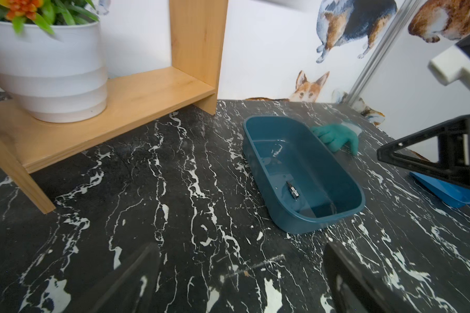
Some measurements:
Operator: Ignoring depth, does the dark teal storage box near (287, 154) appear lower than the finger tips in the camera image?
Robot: No
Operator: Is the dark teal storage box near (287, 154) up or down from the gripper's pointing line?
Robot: Down
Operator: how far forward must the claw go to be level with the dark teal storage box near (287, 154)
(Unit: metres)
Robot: 0.311 metres
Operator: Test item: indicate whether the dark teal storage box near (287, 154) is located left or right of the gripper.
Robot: Right
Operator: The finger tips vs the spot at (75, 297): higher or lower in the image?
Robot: Higher
